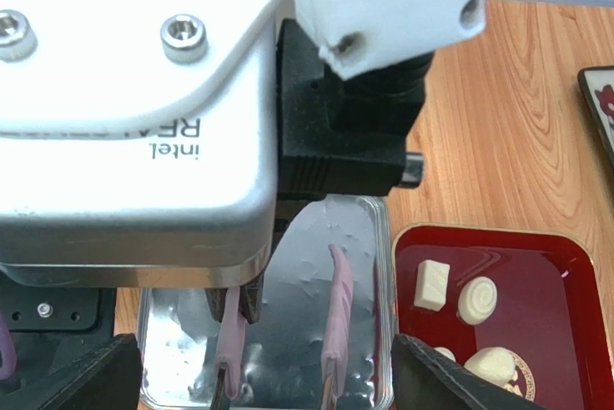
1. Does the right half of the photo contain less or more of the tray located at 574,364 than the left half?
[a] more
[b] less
[a]
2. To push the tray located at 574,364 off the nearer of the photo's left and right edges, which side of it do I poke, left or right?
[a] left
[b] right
[a]
